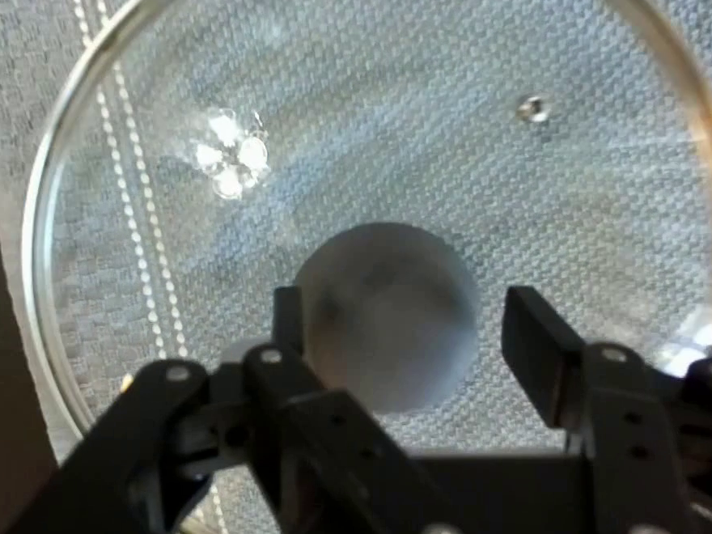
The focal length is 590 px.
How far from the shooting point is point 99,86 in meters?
0.222

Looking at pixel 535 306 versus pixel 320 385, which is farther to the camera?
pixel 535 306

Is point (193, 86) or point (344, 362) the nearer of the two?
point (344, 362)

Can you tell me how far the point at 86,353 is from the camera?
0.781 feet

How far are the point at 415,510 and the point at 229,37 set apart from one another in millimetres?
194

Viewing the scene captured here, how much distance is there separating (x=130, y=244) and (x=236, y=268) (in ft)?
0.145

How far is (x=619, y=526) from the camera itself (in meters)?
0.076

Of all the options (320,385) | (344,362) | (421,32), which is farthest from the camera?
(421,32)

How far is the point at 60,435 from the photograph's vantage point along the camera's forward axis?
24.0cm

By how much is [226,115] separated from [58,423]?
14.5 cm

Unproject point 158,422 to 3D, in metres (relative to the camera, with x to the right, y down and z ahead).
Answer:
(-0.034, 0.027, 0.099)

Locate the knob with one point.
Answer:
(388, 318)

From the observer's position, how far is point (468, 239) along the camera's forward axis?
24.0 cm

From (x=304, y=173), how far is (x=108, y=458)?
0.515 ft

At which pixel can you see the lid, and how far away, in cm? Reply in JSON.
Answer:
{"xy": [384, 160], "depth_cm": 22.9}

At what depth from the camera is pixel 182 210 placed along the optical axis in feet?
0.762

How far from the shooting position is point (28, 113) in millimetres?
224

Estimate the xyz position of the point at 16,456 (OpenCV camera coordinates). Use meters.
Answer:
(-0.152, 0.085, 0.253)

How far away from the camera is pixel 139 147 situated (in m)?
0.228
